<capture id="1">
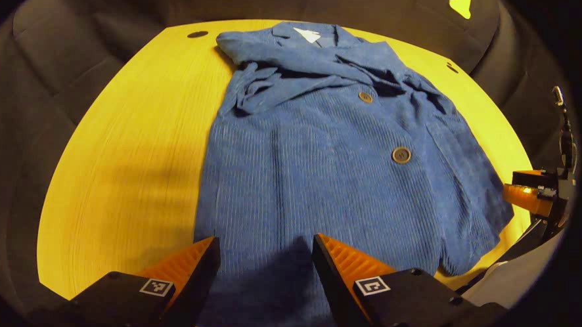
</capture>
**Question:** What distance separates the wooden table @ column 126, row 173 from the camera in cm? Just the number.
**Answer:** 17.2

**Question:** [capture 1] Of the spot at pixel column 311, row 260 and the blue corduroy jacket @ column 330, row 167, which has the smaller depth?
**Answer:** spot at pixel column 311, row 260

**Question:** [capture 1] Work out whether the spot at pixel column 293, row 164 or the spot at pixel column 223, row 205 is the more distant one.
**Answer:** spot at pixel column 293, row 164

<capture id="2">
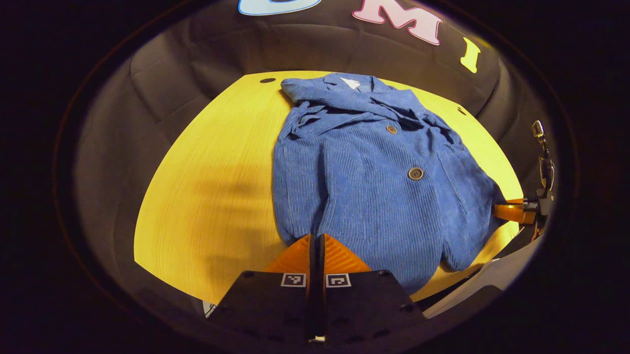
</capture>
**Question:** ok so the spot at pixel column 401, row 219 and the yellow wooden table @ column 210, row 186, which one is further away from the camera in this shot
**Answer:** yellow wooden table @ column 210, row 186

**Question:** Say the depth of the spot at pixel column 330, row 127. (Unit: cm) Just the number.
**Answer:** 23.5

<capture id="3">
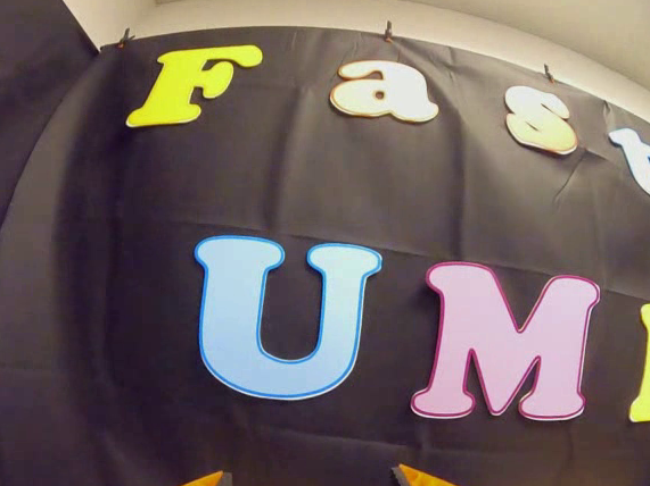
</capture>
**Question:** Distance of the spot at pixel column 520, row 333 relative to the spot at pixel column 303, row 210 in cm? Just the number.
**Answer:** 47.3

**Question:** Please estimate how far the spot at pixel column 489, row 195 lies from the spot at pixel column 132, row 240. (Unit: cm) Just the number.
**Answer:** 71.1

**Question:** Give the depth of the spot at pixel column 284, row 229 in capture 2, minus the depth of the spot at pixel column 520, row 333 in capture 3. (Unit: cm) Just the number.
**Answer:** -41.3

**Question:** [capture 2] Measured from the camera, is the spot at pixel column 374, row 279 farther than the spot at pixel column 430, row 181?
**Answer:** No

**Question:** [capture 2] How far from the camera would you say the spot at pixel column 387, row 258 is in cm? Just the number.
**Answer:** 12.8

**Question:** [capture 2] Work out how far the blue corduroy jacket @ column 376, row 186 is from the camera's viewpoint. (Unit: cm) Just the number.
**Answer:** 18.1

